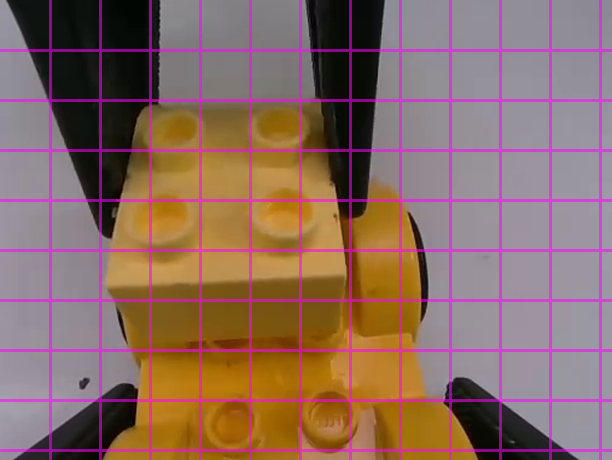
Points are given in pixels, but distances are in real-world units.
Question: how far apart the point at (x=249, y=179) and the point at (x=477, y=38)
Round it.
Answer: 14 centimeters

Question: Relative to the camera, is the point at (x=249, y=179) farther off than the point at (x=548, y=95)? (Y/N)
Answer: N

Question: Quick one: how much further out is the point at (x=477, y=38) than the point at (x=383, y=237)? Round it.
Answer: 9 centimeters

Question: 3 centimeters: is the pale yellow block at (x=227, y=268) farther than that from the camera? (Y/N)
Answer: Y

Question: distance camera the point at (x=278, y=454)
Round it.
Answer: 7 centimeters

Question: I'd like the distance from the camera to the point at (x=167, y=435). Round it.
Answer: 7 centimeters

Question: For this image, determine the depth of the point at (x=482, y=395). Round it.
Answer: 8 centimeters

